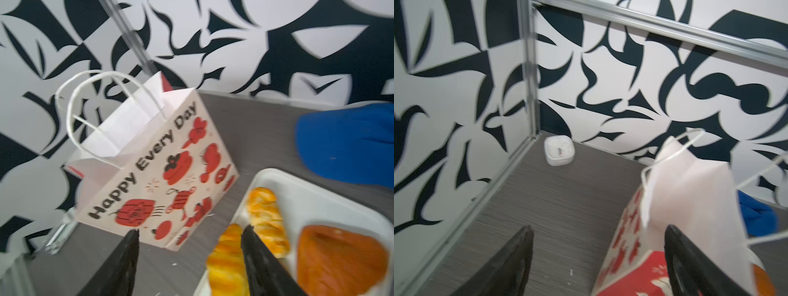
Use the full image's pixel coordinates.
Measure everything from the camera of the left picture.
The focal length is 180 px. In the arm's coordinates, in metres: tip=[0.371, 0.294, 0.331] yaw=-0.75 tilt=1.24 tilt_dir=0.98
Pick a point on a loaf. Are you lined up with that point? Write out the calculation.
Loaf: pixel (268, 217)
Where the gripper would land, going straight down: (265, 288)
Error right in the image: about 0.034 m
Error up in the image: about 0.088 m
Image right, in the arm's axes = (cos(yaw), sin(yaw)) = (cos(-0.75), sin(-0.75)) = (0.732, -0.682)
Image up, in the arm's axes = (-sin(yaw), cos(yaw)) = (0.682, 0.732)
Move = error right * image right + error up * image up = 0.034 * (0.732, -0.682) + 0.088 * (0.682, 0.732) = (0.085, 0.041) m
New position = tip + move = (0.371, 0.294) + (0.085, 0.041) = (0.456, 0.335) m
Length of the move = sqrt(0.085^2 + 0.041^2) = 0.094 m
Lined up (within 0.02 m)? 0.094 >= 0.02, so no
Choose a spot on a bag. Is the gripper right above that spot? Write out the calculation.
Bag: pixel (145, 160)
Where the gripper would land, going straight down: (265, 288)
Error right in the image: about -0.092 m
Error up in the image: about 0.110 m
Image right, in the arm's axes = (cos(yaw), sin(yaw)) = (cos(-0.75), sin(-0.75)) = (0.732, -0.682)
Image up, in the arm's axes = (-sin(yaw), cos(yaw)) = (0.682, 0.732)
Move = error right * image right + error up * image up = -0.092 * (0.732, -0.682) + 0.110 * (0.682, 0.732) = (0.008, 0.143) m
New position = tip + move = (0.371, 0.294) + (0.008, 0.143) = (0.379, 0.437) m
Length of the move = sqrt(0.008^2 + 0.143^2) = 0.143 m
Lined up (within 0.02 m)? 0.143 >= 0.02, so no
